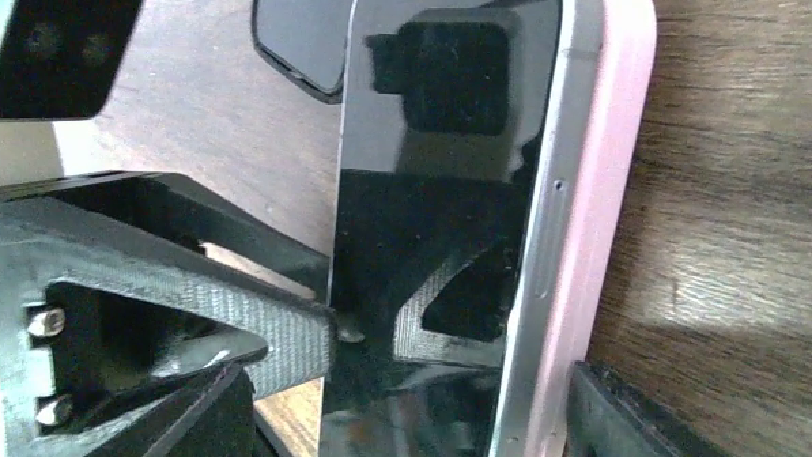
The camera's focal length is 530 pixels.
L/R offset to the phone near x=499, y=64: Right by 14 millimetres
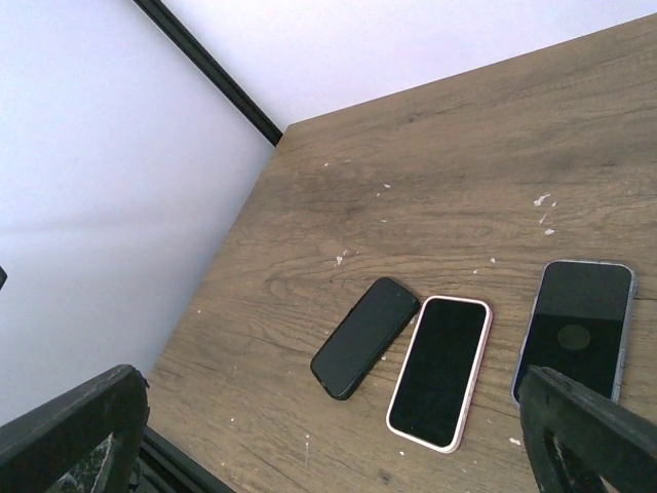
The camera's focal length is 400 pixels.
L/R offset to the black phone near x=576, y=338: Right by 212 millimetres
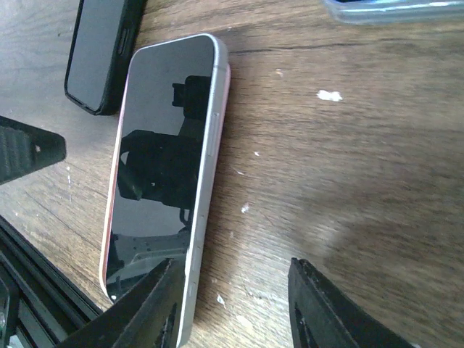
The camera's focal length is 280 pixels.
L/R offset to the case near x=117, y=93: Left by 82 millimetres
